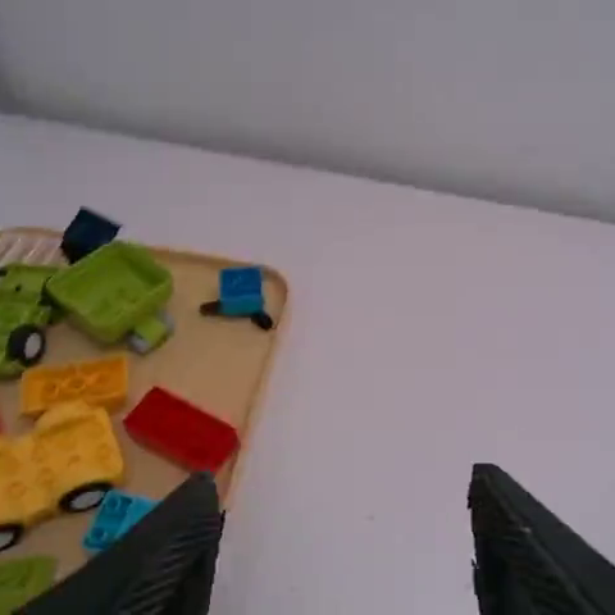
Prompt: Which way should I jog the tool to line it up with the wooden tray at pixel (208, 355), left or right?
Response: It's left for the wooden tray at pixel (208, 355).

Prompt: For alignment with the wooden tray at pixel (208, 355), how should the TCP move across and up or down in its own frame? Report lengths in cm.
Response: Go 10.1 cm left and 12.0 cm down.

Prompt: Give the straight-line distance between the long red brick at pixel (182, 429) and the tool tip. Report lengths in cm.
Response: roughly 23.9 cm

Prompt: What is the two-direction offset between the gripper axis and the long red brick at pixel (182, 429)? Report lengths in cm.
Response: Go 10.0 cm left and 12.8 cm down.

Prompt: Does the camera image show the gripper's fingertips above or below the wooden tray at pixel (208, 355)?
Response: In the camera image, the gripper's fingertips are below the wooden tray at pixel (208, 355).

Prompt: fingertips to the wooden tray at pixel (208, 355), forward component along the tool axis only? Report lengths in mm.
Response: About 249 mm along the axis.

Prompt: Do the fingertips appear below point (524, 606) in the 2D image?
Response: No.

